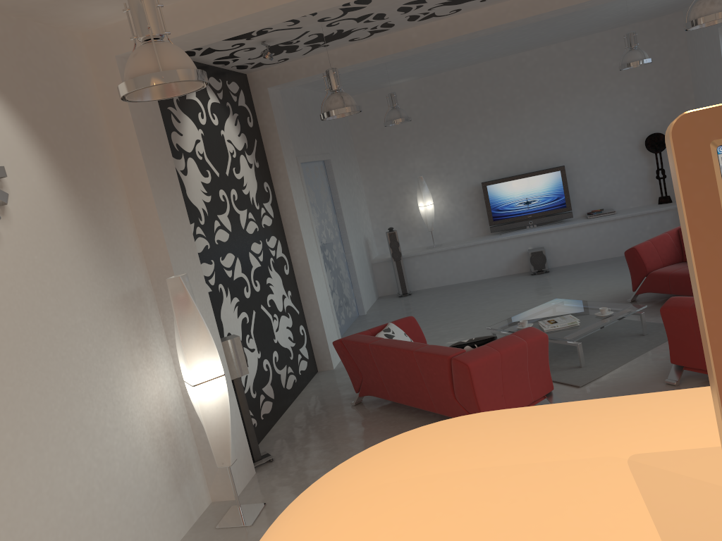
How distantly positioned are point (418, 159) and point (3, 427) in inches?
344

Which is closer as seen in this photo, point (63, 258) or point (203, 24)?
point (63, 258)

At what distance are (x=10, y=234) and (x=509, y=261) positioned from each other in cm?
822

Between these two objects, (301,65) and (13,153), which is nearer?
(13,153)

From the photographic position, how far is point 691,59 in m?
9.58

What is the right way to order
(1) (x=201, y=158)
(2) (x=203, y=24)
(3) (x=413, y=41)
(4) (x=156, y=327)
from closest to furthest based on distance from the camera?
(2) (x=203, y=24), (4) (x=156, y=327), (1) (x=201, y=158), (3) (x=413, y=41)

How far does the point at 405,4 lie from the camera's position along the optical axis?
17.7 ft

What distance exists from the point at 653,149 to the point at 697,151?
10631mm

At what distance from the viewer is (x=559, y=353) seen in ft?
20.4

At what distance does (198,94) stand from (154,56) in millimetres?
3311

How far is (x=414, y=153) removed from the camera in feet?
35.8

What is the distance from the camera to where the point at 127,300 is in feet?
13.8

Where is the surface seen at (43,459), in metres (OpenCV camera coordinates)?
(-1.68, 1.00, 3.30)

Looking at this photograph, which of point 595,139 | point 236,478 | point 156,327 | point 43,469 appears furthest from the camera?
point 595,139

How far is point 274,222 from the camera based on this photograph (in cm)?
694

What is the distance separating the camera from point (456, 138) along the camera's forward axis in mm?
10712

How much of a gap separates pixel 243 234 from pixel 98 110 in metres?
2.10

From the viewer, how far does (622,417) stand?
96 centimetres

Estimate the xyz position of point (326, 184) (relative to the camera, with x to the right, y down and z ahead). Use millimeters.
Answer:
(-524, -1297, 9388)

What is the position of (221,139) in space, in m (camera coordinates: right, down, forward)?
(-1.34, -1.26, 6.02)

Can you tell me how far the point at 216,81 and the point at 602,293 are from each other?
212 inches

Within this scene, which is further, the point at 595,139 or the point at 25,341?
the point at 595,139

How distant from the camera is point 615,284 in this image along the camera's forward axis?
836 centimetres
